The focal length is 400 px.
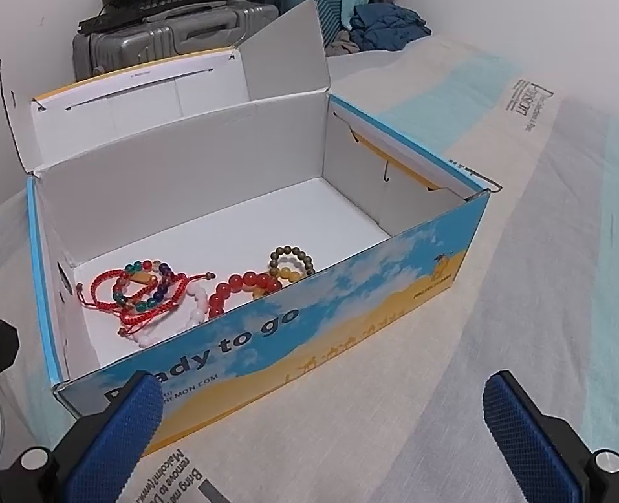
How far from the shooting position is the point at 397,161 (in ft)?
1.26

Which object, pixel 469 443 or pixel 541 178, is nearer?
pixel 469 443

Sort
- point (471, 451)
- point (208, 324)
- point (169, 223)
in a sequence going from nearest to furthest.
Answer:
1. point (208, 324)
2. point (471, 451)
3. point (169, 223)

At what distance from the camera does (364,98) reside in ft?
2.48

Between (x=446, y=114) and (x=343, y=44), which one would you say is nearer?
(x=446, y=114)

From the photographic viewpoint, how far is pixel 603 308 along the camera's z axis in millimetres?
390

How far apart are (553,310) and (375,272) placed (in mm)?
257

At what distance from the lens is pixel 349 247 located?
41.8 centimetres

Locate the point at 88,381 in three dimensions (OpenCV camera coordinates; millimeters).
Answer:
(-111, 63, 169)

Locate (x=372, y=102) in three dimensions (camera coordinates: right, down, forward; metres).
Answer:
(0.122, -0.296, 0.745)

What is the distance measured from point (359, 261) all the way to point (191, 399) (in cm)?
13.9

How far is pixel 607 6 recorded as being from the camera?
0.72m

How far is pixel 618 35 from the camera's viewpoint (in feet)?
2.45

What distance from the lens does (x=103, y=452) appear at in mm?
71

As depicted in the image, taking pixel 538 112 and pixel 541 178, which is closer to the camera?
pixel 541 178

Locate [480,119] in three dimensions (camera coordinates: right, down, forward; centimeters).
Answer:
(36.1, -28.5, 76.1)

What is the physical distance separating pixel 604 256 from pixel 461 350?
0.33 metres

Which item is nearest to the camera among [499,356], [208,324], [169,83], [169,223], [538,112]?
[208,324]

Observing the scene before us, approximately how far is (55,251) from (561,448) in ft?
1.24

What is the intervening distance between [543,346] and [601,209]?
0.39m

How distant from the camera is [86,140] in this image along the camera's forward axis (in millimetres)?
501

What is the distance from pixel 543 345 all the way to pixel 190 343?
33.6 centimetres

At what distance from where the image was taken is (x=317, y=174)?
19.96 inches
